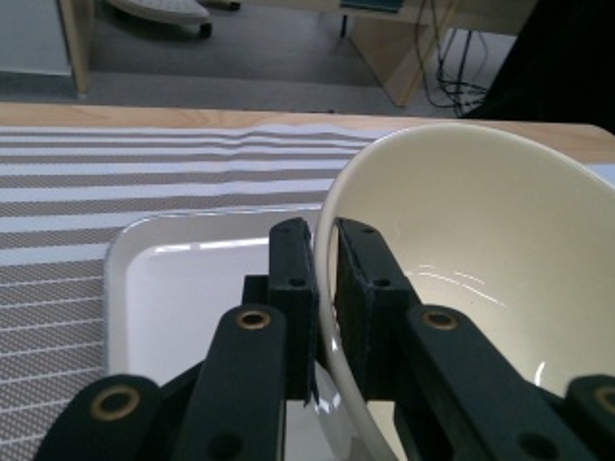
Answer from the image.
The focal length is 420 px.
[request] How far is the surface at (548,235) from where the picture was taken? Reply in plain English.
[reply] The surface at (548,235) sits about 16.5 centimeters away.
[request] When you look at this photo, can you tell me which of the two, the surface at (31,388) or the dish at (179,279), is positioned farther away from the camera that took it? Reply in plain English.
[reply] The more distant is the dish at (179,279).
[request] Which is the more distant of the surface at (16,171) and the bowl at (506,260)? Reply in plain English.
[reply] My answer is the surface at (16,171).
